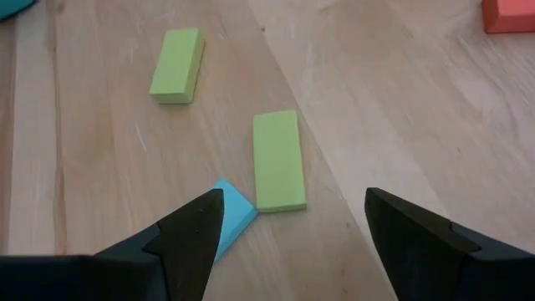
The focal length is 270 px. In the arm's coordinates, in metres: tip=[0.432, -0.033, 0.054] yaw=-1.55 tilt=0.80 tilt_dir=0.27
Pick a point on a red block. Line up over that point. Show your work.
Red block: pixel (507, 13)
Spot straight below the gripper: (310, 219)
Gap right in the image ~ 0.127 m
Gap up in the image ~ 0.114 m
Image right, in the arm's axes = (cos(yaw), sin(yaw)) = (cos(-1.55), sin(-1.55)) = (0.021, -1.000)
Image up, in the arm's axes = (-sin(yaw), cos(yaw)) = (1.000, 0.021)
Move = gap right * image right + gap up * image up = 0.127 * (0.021, -1.000) + 0.114 * (1.000, 0.021) = (0.117, -0.125) m
Target = tip + move = (0.432, -0.033) + (0.117, -0.125) = (0.549, -0.158) m
Length of the move = sqrt(0.117**2 + (-0.125)**2) = 0.171 m
Lined up before moving (within 0.02 m)? 0.171 >= 0.02, so no
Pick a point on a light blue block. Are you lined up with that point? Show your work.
Light blue block: pixel (240, 211)
Spot straight below the gripper: (310, 219)
Gap right in the image ~ -0.038 m
Gap up in the image ~ 0.003 m
Image right, in the arm's axes = (cos(yaw), sin(yaw)) = (cos(-1.55), sin(-1.55)) = (0.021, -1.000)
Image up, in the arm's axes = (-sin(yaw), cos(yaw)) = (1.000, 0.021)
Move = gap right * image right + gap up * image up = -0.038 * (0.021, -1.000) + 0.003 * (1.000, 0.021) = (0.002, 0.038) m
Target = tip + move = (0.432, -0.033) + (0.002, 0.038) = (0.434, 0.005) m
Length of the move = sqrt(0.002**2 + 0.038**2) = 0.038 m
Lined up (within 0.02 m)? 0.038 >= 0.02, so no
